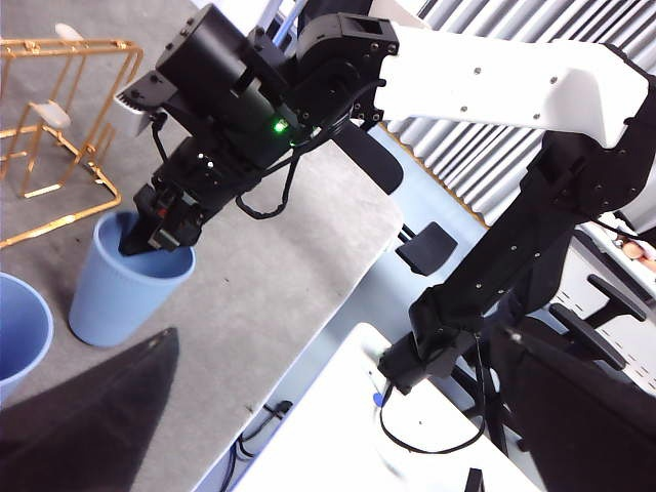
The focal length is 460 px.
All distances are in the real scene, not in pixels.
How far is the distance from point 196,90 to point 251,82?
37 millimetres

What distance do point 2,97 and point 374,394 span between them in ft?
1.86

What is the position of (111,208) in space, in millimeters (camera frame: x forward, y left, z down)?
(533, 256, -44)

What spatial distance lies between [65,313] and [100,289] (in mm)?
90

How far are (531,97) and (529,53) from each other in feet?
0.11

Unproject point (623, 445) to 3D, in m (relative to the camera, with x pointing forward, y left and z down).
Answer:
(0.082, -0.051, 0.035)

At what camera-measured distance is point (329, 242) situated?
75.0 centimetres

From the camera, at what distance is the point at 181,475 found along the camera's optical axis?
0.40m

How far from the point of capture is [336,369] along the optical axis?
1.910ft

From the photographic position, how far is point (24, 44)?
14.13 inches

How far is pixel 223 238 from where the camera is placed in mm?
613

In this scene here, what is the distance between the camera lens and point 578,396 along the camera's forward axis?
9.4 cm

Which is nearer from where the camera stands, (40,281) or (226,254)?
(40,281)

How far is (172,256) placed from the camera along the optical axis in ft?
1.37

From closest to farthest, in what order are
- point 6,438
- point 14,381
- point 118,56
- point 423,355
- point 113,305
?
point 6,438 < point 14,381 < point 113,305 < point 423,355 < point 118,56

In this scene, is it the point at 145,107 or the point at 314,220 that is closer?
the point at 145,107

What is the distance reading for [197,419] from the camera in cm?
43.6

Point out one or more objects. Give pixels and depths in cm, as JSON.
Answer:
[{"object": "held cup", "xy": [118, 296], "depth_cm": 36.8}]
